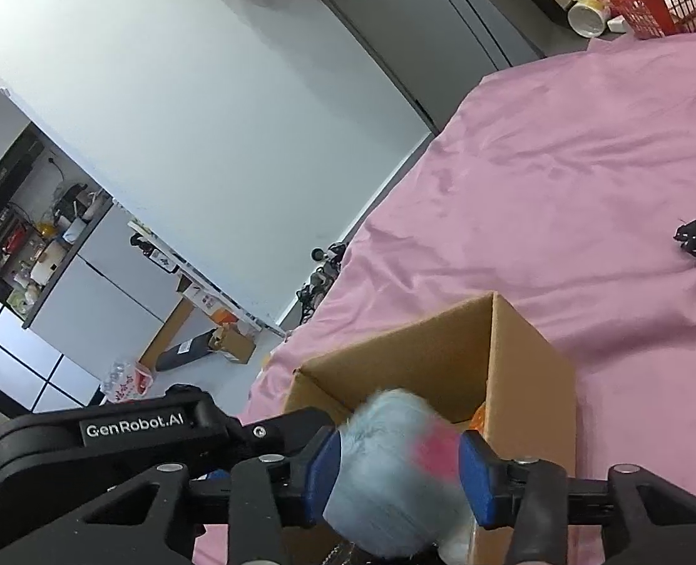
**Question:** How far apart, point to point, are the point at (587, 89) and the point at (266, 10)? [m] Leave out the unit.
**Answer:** 1.234

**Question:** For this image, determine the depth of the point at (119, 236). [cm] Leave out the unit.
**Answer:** 224.4

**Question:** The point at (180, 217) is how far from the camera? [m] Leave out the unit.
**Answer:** 1.313

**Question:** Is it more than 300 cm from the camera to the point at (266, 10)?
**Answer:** No.

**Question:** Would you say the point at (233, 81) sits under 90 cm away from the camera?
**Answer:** No.

